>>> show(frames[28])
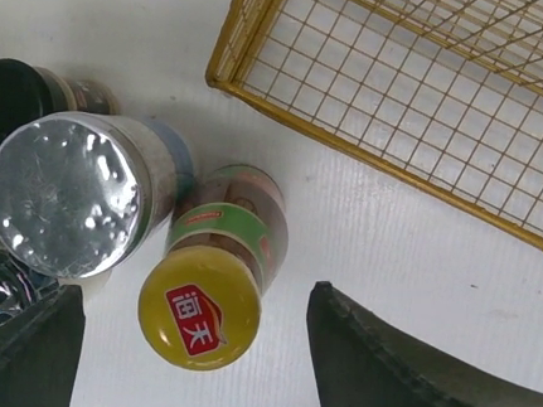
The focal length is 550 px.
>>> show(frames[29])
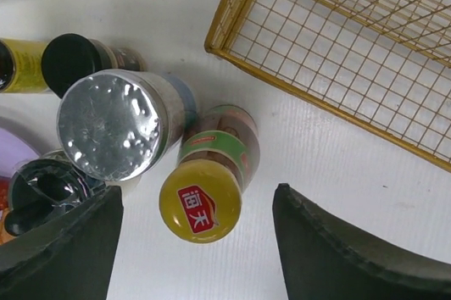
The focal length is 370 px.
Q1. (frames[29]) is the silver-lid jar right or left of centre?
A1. left

